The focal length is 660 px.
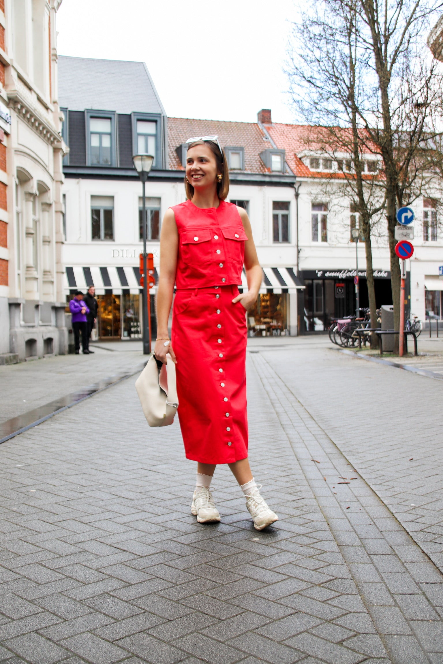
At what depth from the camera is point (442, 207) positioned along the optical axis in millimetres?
18359

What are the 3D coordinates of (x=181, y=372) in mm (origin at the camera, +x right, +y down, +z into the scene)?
(-206, 209, 3406)

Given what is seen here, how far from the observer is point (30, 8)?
16484mm

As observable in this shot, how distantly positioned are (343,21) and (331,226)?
1843 centimetres

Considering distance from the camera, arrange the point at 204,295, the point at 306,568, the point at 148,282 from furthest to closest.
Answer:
the point at 148,282 > the point at 204,295 > the point at 306,568

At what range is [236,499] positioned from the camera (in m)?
3.97

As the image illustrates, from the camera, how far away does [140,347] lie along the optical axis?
78.1ft

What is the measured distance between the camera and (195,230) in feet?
11.2

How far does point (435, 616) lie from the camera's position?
2.39m

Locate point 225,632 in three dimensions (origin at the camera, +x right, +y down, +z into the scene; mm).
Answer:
(15, 1045, 2275)

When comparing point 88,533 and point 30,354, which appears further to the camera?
point 30,354

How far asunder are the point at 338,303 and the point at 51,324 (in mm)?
19035

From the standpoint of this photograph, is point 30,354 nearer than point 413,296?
Yes

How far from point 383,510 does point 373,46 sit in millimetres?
13730

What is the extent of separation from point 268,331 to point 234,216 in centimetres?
2901

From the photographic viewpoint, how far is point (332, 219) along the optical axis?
33.2m

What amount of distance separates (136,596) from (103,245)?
2831 centimetres

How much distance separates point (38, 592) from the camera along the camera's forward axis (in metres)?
2.62

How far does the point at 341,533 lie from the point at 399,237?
11330mm

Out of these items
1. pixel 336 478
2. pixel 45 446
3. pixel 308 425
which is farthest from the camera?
pixel 308 425

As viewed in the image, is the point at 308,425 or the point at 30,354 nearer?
the point at 308,425

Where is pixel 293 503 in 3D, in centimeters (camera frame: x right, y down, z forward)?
(42, 100, 383)

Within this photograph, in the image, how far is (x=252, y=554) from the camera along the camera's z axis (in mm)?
3023
